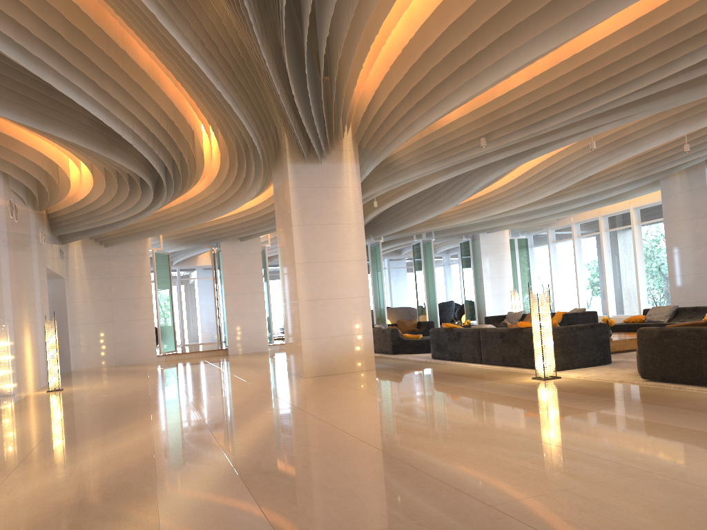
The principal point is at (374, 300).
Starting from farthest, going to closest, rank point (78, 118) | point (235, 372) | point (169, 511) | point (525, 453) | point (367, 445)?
point (235, 372) → point (78, 118) → point (367, 445) → point (525, 453) → point (169, 511)

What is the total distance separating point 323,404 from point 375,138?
190 inches

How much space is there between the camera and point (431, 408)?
594 centimetres

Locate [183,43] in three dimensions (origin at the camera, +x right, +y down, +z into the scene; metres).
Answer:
(-1.74, -2.34, 5.57)

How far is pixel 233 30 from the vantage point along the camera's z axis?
6.41m

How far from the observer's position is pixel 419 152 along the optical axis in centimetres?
1105

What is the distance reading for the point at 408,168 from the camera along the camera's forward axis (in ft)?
38.4

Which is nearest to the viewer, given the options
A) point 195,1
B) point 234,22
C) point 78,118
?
point 195,1

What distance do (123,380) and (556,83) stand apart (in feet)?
31.9

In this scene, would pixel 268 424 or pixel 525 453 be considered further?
pixel 268 424

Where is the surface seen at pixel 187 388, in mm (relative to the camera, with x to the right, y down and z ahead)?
(-2969, 1405, 9709)

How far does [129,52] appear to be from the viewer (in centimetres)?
654

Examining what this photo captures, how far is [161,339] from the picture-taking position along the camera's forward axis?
61.3ft

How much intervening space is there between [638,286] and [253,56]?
1510 centimetres

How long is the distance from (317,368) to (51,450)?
5.07m

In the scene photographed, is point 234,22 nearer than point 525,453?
No

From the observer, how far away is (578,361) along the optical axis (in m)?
8.09

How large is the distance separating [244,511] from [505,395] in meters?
3.86

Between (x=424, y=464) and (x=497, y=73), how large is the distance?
4.87 m

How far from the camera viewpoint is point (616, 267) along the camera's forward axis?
772 inches

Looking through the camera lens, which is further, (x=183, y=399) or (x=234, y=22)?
(x=183, y=399)

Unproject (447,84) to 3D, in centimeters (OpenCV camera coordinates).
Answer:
(89, -266, 756)

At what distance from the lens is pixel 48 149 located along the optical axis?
10.0 m
